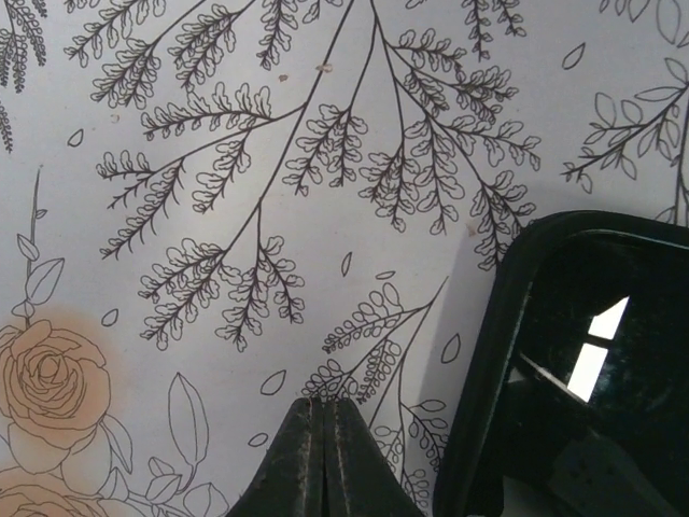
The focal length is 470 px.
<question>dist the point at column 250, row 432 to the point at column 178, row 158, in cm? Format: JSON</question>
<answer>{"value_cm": 5.9}</answer>
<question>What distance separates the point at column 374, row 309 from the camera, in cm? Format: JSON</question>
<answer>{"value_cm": 9.5}</answer>
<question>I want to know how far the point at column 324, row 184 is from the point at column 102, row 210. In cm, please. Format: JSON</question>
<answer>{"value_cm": 4.6}</answer>
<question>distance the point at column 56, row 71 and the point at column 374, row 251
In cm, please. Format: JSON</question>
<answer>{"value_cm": 7.3}</answer>
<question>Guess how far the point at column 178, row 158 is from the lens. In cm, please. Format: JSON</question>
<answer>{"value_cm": 9.2}</answer>
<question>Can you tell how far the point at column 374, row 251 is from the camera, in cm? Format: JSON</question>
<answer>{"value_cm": 9.4}</answer>
